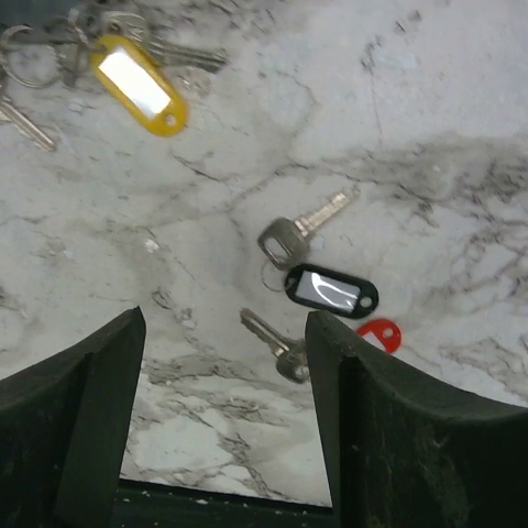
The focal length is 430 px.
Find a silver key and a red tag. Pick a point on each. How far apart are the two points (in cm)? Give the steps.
Silver key: at (284, 241), depth: about 21.2 cm
Red tag: at (382, 332), depth: about 22.2 cm
Difference across the image: about 6.9 cm
Depth difference = 22.2 - 21.2 = 1.0 cm
Distance = sqrt(difference across the image^2 + depth difference^2) = sqrt(6.9^2 + 1.0^2) = 7.0 cm
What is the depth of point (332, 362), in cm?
10.9
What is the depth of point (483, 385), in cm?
23.0
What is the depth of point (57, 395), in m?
0.08
